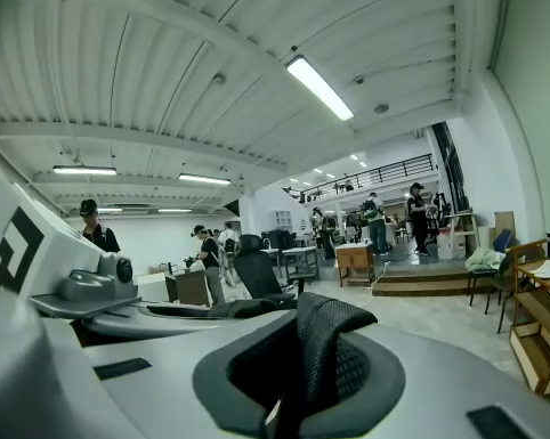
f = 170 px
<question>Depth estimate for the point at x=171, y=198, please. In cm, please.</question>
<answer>approximately 505.4 cm</answer>
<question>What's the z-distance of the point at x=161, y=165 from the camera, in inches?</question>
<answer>approximately 129.2 in</answer>
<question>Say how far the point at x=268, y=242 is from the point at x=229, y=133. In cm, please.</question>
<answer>approximately 289.4 cm</answer>
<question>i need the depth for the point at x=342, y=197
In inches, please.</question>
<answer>approximately 199.0 in</answer>
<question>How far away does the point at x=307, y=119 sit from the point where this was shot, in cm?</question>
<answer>approximately 243.2 cm</answer>
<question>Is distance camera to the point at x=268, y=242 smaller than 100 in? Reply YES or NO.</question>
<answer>NO</answer>
